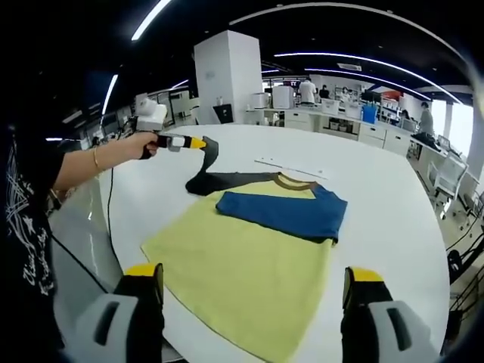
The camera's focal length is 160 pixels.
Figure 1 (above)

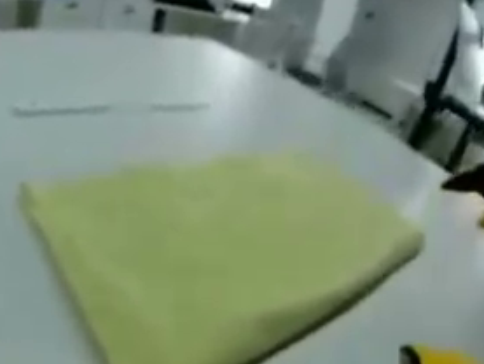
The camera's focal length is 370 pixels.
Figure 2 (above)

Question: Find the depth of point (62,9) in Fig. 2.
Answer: 1928 mm.

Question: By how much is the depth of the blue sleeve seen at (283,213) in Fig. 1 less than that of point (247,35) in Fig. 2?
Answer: 2202 mm.

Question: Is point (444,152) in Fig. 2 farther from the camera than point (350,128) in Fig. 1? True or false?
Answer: False.

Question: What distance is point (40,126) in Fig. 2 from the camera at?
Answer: 387 mm.

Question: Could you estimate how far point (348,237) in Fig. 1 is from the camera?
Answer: 278 mm.

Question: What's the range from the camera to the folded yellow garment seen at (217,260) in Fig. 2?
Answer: 282 mm.

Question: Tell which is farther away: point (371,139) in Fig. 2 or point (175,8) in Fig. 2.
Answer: Point (175,8) in Fig. 2.

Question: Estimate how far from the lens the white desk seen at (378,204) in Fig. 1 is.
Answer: 344 mm.

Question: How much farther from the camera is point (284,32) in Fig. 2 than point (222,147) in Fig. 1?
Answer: 1822 mm.

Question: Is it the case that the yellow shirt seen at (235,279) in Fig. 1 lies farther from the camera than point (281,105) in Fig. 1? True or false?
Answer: False.

